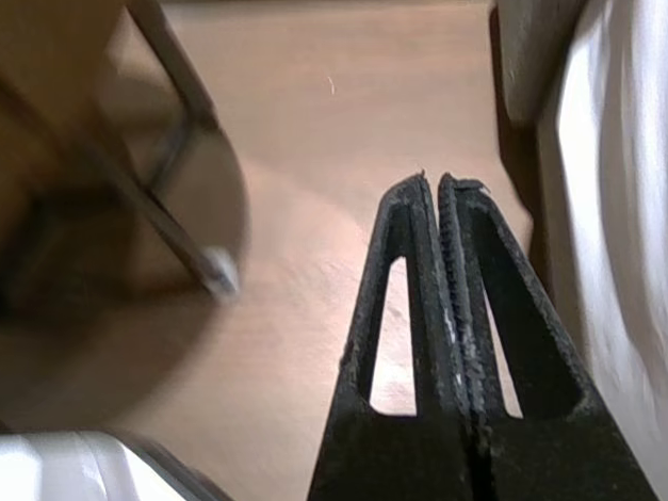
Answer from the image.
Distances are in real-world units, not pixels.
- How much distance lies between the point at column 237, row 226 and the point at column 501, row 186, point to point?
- 31.8 centimetres
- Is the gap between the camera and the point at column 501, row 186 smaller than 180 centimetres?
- yes
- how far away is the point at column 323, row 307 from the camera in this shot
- 77.7 centimetres
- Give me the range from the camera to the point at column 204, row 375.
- 76.8 centimetres
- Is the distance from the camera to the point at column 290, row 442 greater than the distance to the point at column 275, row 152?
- no
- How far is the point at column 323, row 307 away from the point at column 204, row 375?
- 15.1 centimetres
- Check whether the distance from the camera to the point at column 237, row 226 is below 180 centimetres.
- yes
